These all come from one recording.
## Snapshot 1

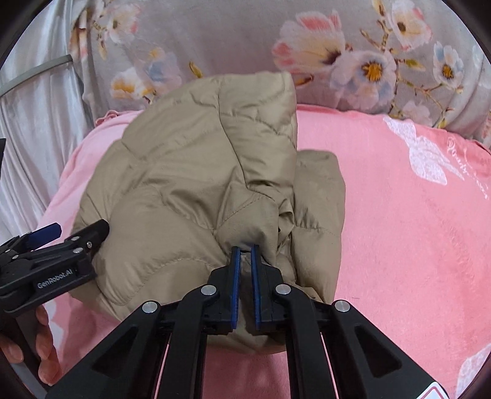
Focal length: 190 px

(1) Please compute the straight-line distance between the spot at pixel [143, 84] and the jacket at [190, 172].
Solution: ~56.6 cm
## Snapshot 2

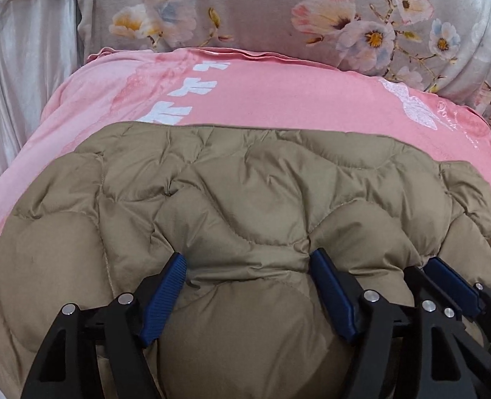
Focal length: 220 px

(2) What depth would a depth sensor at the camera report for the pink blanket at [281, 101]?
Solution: It's roughly 37.8 cm from the lens.
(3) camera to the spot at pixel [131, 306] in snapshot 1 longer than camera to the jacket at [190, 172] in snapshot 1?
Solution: nope
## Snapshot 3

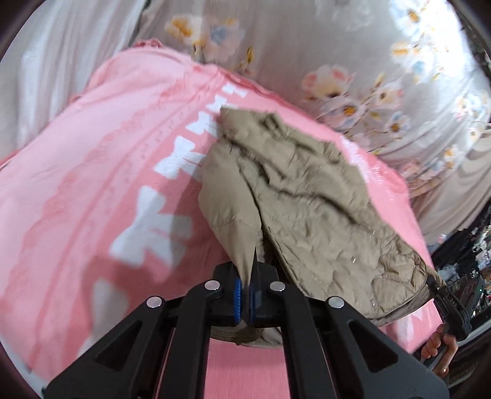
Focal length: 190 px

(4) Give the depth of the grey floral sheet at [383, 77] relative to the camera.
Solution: Close to 47.7 cm.
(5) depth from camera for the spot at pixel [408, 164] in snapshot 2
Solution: It's roughly 13.3 cm from the lens.
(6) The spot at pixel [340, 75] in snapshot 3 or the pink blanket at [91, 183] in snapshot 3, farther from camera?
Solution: Farther: the spot at pixel [340, 75] in snapshot 3
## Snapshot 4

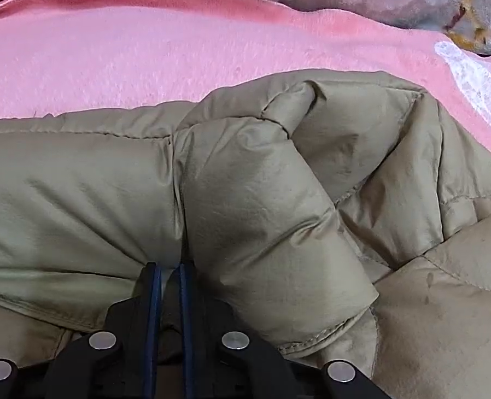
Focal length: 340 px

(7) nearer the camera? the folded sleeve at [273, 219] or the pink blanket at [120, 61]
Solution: That's the folded sleeve.
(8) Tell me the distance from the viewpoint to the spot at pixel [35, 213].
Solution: Roughly 9.4 cm from the viewpoint.
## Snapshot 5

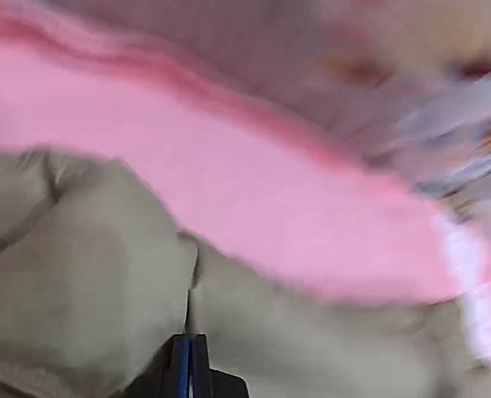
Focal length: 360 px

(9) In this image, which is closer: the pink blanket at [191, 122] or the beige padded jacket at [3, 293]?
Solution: I'd say the beige padded jacket.
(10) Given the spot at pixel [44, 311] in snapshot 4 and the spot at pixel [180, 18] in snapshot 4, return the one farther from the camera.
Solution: Farther: the spot at pixel [180, 18] in snapshot 4
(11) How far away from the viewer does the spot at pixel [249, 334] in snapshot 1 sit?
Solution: Approximately 8.4 cm.
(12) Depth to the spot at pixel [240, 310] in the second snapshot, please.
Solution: The camera is 8.5 cm from the spot at pixel [240, 310] in the second snapshot.
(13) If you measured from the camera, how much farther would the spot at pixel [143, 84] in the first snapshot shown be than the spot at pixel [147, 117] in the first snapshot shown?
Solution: 26.3 cm.
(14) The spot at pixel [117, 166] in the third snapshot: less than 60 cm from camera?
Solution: yep
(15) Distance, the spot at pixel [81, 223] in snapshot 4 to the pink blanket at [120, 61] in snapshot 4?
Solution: I get 11.3 cm.
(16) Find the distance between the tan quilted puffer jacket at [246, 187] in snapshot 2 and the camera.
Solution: 12.7 cm.
